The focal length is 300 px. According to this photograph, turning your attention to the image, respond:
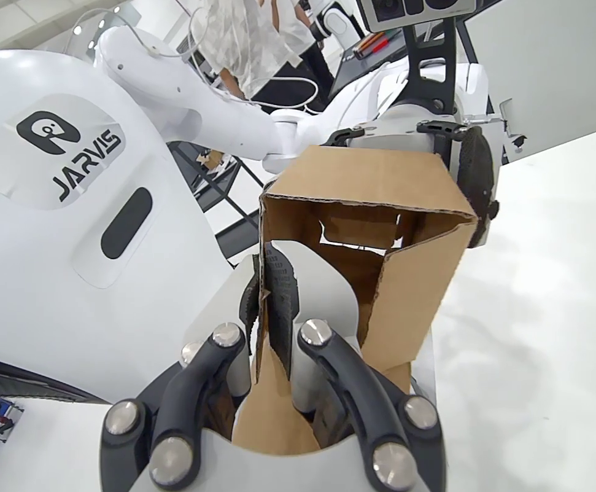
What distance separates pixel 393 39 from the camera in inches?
35.90

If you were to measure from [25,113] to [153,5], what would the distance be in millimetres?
6437

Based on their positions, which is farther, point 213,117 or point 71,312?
point 213,117

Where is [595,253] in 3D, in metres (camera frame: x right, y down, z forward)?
(0.443, 0.010, 0.428)

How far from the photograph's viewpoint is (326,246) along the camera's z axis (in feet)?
0.61

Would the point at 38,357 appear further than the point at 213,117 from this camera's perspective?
No

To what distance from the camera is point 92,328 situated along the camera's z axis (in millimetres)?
203

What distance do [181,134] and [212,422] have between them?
1.453ft

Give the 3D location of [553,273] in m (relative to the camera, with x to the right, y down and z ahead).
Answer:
(0.393, 0.043, 0.449)

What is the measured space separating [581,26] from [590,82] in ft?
0.50

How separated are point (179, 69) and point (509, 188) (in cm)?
62.6

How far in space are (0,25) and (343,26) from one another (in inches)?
158.39

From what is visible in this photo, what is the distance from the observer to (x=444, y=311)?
1.710ft

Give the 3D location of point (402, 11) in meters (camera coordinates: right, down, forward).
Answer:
(0.061, -0.138, 0.177)

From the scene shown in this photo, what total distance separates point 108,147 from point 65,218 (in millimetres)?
65

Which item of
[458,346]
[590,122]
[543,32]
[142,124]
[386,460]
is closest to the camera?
[386,460]

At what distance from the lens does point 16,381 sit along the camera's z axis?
0.19 meters

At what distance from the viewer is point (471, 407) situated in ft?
1.32

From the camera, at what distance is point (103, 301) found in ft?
0.68

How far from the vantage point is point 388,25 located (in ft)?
0.62

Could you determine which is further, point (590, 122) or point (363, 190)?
point (590, 122)

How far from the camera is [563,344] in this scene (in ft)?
1.26

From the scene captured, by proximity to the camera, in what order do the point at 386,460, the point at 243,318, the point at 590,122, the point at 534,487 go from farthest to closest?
the point at 590,122 → the point at 534,487 → the point at 243,318 → the point at 386,460
